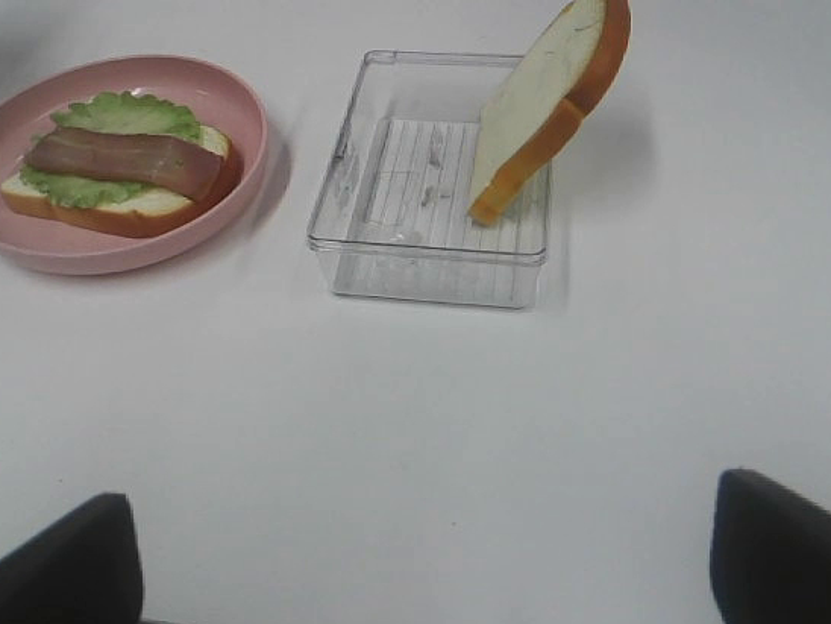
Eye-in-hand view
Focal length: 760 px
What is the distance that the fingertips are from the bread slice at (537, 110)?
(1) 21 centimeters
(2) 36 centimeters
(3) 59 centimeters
2
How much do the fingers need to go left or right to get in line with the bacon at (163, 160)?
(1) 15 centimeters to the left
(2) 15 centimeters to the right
1
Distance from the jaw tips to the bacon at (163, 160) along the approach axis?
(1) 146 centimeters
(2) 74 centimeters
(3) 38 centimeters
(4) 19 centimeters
3
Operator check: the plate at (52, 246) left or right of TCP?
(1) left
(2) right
1
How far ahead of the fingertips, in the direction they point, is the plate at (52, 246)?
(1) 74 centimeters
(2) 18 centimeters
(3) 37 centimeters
3
